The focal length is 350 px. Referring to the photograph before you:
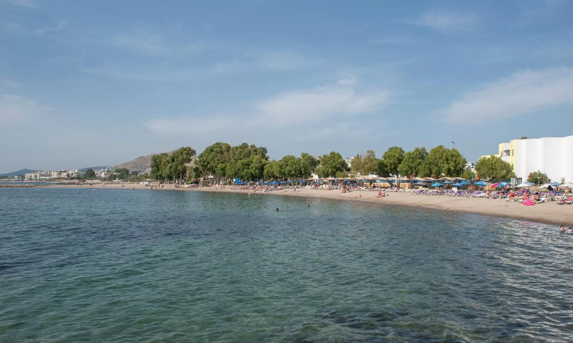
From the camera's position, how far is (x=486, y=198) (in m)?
46.1

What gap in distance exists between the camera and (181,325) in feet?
32.4

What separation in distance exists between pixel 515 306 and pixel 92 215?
40796 millimetres

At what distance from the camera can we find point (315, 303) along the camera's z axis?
37.7ft

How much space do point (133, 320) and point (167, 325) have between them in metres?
1.13

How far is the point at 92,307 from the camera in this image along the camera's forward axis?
1138cm

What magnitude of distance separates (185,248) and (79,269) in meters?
5.78

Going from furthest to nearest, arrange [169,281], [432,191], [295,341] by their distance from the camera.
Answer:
[432,191]
[169,281]
[295,341]

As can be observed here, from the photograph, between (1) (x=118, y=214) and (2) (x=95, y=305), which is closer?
(2) (x=95, y=305)

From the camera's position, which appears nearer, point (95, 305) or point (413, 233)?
point (95, 305)

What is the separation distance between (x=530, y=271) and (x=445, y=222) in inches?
635

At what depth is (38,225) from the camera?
31.5m

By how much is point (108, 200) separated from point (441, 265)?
65649 millimetres

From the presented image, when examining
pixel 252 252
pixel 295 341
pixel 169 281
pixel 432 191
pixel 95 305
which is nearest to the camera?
pixel 295 341

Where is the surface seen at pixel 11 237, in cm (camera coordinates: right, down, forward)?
(-1940, 465, 2494)

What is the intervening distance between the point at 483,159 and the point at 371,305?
68.8m

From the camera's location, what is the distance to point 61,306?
11.5 meters

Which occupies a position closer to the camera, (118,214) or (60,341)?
(60,341)

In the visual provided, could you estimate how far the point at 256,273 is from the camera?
15.1 meters

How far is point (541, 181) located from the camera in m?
63.8

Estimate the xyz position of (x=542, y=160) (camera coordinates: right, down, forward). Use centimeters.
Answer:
(4820, -210, 6656)

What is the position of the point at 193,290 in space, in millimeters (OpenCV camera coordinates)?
(-3375, 4311, 12852)

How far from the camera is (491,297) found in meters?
12.1
